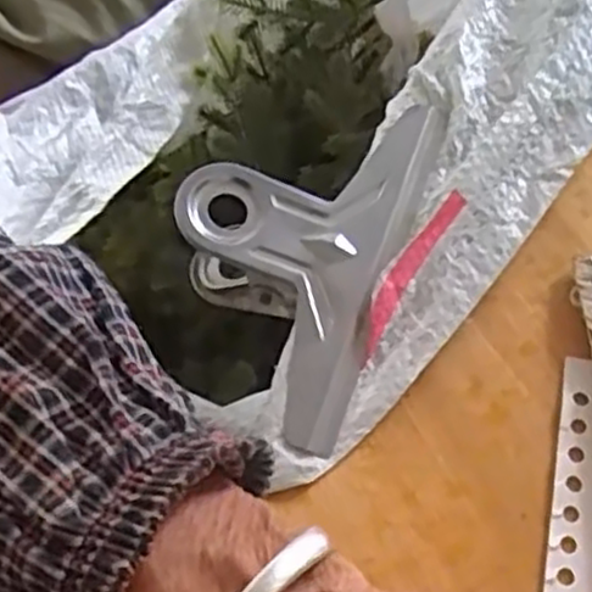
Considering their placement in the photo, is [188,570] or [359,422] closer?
[188,570]

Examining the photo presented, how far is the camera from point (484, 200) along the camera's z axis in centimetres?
27.4

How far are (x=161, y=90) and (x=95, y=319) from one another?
0.780 ft

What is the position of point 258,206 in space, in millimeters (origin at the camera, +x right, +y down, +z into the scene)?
(-12, -28, 277)

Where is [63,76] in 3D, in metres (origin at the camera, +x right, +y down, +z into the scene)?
(-0.134, -0.126, 0.517)

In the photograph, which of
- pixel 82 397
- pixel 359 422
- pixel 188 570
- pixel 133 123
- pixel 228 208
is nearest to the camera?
pixel 188 570

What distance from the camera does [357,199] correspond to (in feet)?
0.931

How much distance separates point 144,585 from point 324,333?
0.099 meters

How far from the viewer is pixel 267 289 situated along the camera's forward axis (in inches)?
10.92

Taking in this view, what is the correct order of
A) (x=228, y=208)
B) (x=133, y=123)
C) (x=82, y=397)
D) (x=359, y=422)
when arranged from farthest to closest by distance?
(x=133, y=123), (x=228, y=208), (x=359, y=422), (x=82, y=397)

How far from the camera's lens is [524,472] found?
23.9 centimetres

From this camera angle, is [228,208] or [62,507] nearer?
[62,507]

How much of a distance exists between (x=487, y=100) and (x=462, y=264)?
7.0 cm

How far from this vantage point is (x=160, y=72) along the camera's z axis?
0.463 metres

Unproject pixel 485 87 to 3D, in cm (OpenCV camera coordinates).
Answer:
(6.5, -7.1, 30.4)

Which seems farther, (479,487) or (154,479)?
(479,487)

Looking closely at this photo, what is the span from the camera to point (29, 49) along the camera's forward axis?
0.610 metres

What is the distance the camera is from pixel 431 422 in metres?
0.248

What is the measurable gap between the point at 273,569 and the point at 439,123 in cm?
17.3

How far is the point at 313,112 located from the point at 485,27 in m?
0.167

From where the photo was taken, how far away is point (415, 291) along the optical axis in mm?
264

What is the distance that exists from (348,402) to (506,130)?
0.339 ft

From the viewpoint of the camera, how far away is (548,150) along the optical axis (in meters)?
0.283
